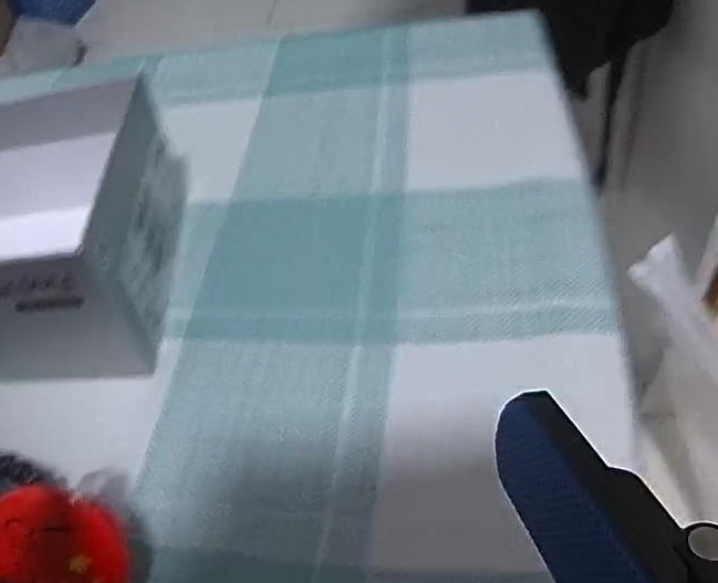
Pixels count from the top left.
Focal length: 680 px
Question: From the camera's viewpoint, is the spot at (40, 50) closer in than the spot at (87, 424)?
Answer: No

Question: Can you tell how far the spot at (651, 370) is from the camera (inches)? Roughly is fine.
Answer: About 24 inches

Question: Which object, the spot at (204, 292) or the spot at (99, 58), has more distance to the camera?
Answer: The spot at (99, 58)

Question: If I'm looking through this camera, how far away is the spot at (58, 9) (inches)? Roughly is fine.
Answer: About 49 inches

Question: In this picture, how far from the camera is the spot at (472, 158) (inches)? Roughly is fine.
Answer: About 11 inches

